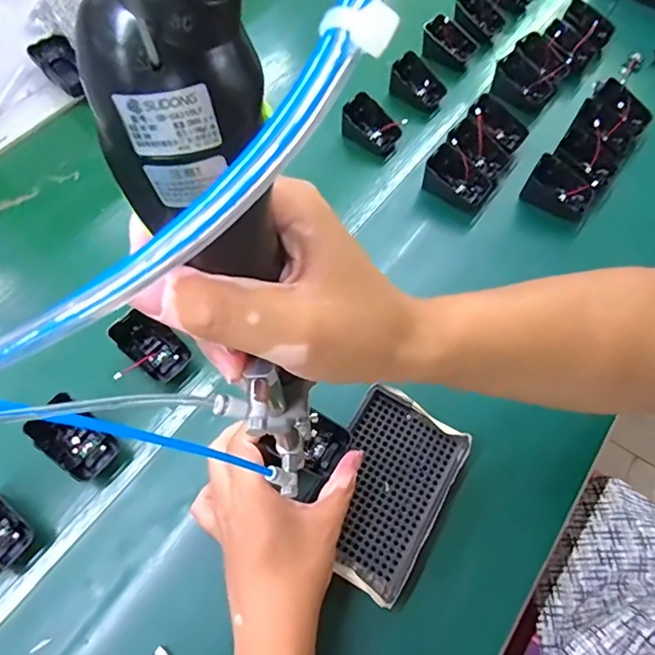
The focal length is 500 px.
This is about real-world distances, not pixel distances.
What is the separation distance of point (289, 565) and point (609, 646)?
24.0cm

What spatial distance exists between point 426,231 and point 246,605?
377mm

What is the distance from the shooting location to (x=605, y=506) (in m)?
0.49

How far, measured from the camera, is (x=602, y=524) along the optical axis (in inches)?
18.77

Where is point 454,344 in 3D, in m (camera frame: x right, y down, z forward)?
(0.059, 0.008, 0.232)

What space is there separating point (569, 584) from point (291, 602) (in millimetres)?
279

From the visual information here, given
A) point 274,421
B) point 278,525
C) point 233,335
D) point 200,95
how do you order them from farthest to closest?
point 278,525, point 274,421, point 233,335, point 200,95

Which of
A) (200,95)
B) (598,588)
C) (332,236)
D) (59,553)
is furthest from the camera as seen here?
(598,588)

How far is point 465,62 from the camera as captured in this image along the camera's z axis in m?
0.65

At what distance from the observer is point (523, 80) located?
0.60 meters

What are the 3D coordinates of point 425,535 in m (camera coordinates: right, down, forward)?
(0.074, 0.158, 0.380)

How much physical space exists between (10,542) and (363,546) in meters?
0.27

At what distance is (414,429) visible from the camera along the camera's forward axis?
0.42 metres

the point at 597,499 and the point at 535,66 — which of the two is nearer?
the point at 597,499

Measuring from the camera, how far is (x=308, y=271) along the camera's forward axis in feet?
0.64

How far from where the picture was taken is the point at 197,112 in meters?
0.12

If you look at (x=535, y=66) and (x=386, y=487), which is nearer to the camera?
(x=386, y=487)

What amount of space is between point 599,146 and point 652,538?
40.1cm

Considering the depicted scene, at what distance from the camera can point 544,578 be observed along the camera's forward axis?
0.45 m

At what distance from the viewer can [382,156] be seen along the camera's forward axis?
581mm

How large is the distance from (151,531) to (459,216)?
420 millimetres

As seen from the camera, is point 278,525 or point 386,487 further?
point 386,487

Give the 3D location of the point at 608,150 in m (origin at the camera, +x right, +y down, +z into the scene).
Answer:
(0.313, -0.198, 0.559)
